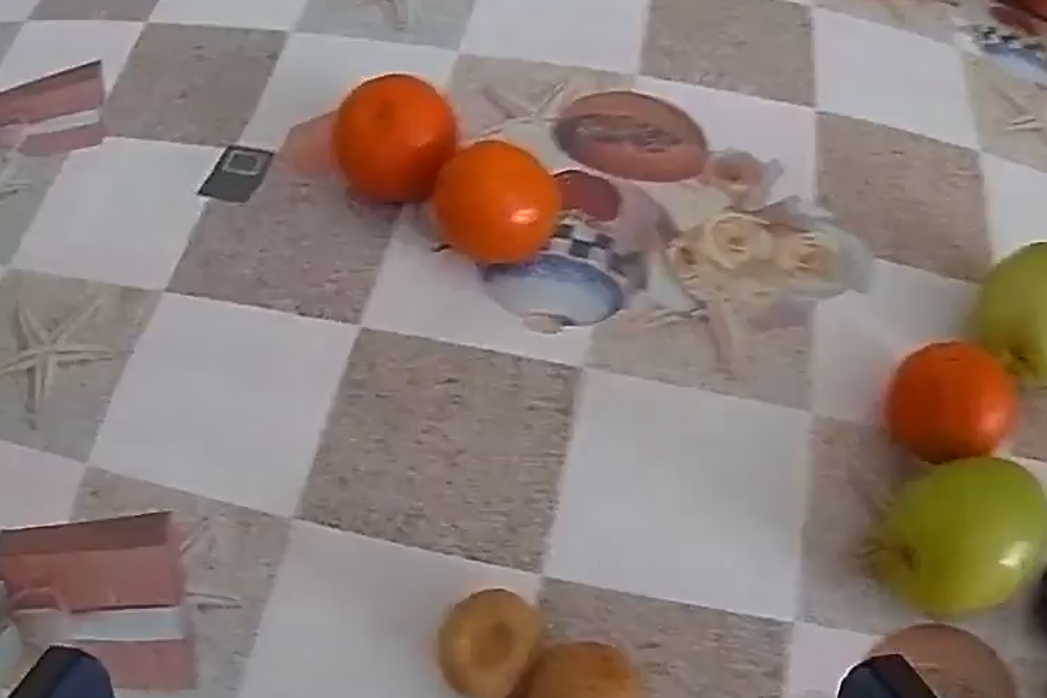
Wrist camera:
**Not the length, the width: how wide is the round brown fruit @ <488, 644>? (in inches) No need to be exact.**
Around 1in, I'd say.

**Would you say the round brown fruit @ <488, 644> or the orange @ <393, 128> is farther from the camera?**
The farther one is the orange.

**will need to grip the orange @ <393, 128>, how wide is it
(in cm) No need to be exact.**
4cm or so.

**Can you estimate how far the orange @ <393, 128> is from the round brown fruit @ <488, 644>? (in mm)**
The distance is about 148mm.

